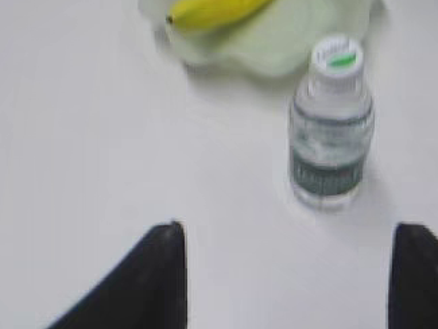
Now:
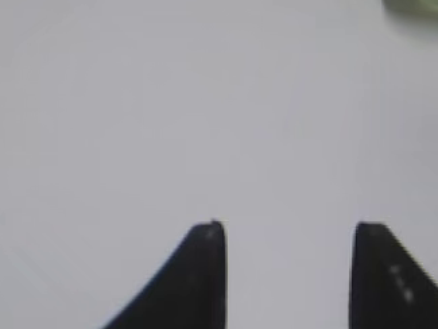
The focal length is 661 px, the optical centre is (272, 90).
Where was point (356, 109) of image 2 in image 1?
[191, 193]
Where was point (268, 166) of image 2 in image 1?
hidden
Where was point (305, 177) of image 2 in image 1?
hidden
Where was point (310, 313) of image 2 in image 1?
out of view
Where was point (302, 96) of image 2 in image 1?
[141, 194]
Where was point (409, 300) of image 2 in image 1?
on the gripper
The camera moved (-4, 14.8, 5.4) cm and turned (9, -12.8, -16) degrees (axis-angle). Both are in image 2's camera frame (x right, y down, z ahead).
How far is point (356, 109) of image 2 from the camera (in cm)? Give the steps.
In image 1: (191, 193)
Lens distortion: small
With the camera's turn undone = (191, 193) rotated by (-9, 12.8, 16) degrees = (297, 294)
Disparity in y = 294 − 109 = 185 px
Pixels from centre = 294 − 90 = 204 px
Depth = (focal length × move down − pixels from centre × move ahead) ÷ disparity = (661 × 14.8 − 204 × 5.4) ÷ 185 = (9782.8 − 1101.6) ÷ 185 = 8681.2 ÷ 185 = 46.9 cm
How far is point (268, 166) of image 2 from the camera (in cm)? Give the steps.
In image 1: hidden, so can't triangulate
Depth by eye ≈ 44.0 cm
